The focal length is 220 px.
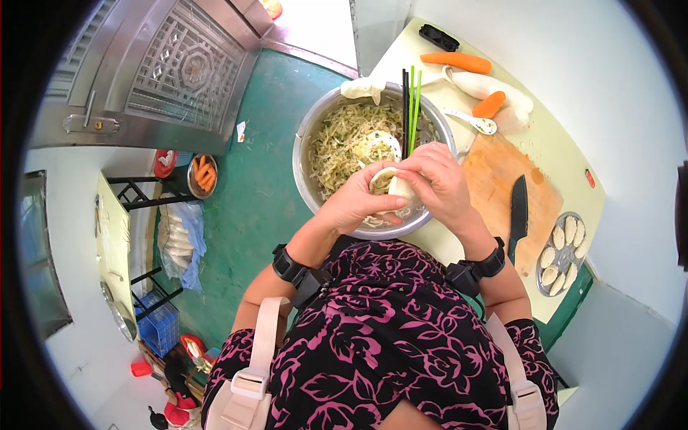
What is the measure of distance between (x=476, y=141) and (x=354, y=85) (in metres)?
0.319

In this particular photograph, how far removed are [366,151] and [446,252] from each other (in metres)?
0.308

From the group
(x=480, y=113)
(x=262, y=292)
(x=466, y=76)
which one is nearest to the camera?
(x=262, y=292)

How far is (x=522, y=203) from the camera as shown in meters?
0.479

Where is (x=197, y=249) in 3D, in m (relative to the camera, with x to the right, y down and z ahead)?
(-1.168, 0.235, 1.283)

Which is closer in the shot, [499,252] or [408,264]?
[499,252]

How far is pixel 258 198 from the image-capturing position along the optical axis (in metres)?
1.262

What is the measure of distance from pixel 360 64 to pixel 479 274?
98.3 cm

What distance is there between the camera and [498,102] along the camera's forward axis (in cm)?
36.9

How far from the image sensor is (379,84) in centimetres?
38.8

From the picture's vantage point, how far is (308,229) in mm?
278

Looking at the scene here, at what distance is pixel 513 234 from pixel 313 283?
20.56 inches

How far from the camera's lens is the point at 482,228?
0.266 meters

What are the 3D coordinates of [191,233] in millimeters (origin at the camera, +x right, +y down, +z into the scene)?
(-1160, 114, 1205)

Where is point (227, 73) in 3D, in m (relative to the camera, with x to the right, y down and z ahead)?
(-0.766, -0.838, 0.918)

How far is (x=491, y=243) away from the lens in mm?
269

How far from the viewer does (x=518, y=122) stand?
379 millimetres

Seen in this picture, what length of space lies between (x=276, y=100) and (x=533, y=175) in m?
1.377

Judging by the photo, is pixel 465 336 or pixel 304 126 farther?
pixel 304 126

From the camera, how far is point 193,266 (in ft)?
4.316

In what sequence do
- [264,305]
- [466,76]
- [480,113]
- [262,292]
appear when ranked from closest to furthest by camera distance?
[264,305], [262,292], [466,76], [480,113]

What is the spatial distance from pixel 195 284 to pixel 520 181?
207.0cm

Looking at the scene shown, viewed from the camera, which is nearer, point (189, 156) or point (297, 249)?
point (297, 249)
